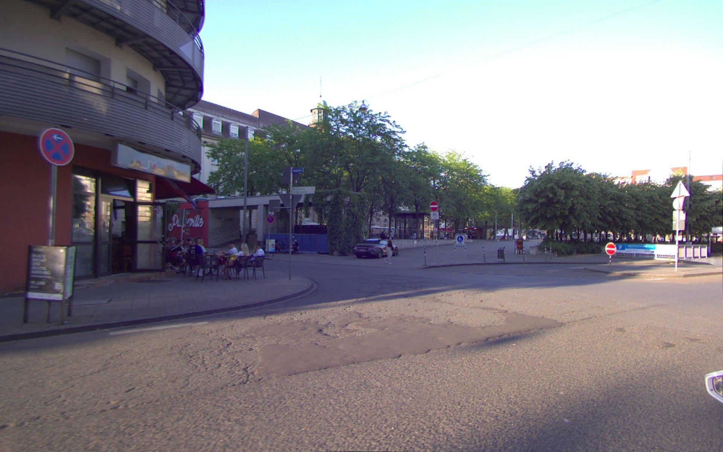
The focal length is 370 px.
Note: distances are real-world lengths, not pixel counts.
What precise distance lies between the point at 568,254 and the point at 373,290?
2339 centimetres

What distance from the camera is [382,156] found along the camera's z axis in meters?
34.5

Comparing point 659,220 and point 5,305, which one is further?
point 659,220

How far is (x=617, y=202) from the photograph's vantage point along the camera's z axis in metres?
35.2

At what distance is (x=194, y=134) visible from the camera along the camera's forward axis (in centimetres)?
1274

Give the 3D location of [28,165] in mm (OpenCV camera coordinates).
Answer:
(-8173, -1492, 9038)

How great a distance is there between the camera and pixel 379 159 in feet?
112

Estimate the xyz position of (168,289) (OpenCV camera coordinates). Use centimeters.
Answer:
(-488, 146, 926)

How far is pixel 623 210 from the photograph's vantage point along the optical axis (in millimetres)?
36063

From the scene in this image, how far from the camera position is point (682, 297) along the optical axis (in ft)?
29.4

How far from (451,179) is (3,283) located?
53632mm

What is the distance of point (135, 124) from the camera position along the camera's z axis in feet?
32.3

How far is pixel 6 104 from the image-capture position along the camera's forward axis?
304 inches

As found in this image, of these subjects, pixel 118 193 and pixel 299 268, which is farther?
pixel 299 268

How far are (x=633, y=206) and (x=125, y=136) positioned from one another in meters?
43.2

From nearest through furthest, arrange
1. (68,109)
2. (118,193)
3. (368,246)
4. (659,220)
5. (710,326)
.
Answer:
(710,326) → (68,109) → (118,193) → (368,246) → (659,220)

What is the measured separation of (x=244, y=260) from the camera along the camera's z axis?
504 inches

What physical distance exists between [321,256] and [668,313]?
20541 millimetres

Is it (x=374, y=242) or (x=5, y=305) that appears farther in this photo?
(x=374, y=242)

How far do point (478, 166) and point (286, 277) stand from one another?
167ft

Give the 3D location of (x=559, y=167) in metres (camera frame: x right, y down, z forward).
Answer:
(16.69, -5.06, 31.70)

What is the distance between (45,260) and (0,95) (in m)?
4.13

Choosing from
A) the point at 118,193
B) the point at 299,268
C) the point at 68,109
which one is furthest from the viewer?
the point at 299,268
